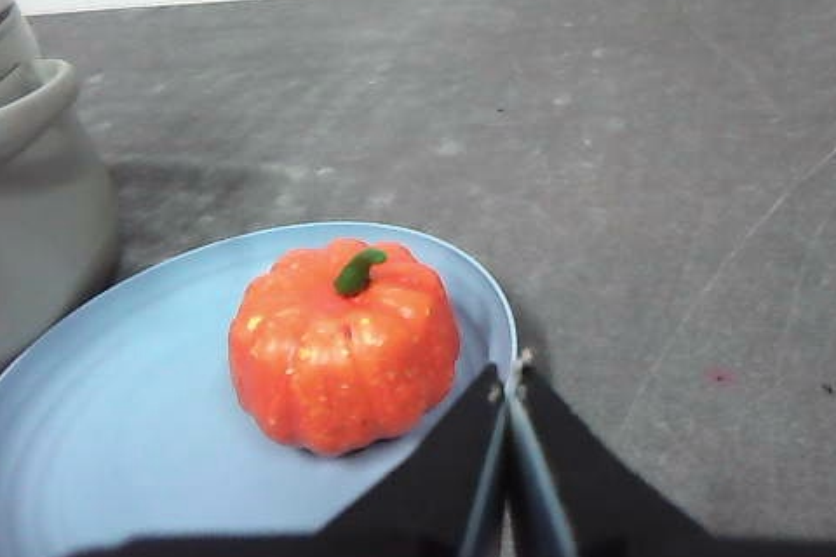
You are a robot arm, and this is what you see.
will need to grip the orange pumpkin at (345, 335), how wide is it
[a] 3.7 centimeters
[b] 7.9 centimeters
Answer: [b]
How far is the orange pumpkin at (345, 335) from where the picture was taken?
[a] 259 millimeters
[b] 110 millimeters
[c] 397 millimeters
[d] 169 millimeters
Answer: [a]
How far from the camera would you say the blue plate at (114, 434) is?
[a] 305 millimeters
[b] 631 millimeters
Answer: [a]
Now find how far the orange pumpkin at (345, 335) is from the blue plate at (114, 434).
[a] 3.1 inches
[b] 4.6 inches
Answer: [b]
